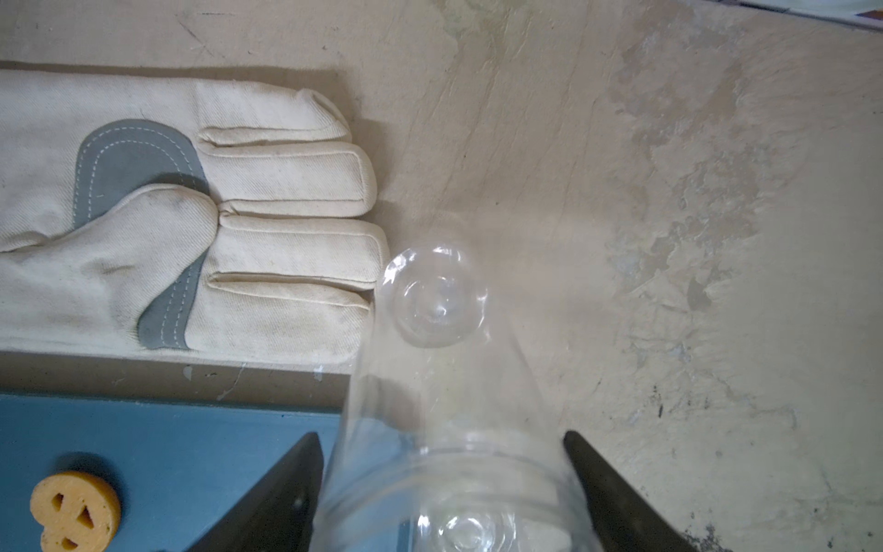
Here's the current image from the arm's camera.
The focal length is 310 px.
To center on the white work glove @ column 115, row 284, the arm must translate left.
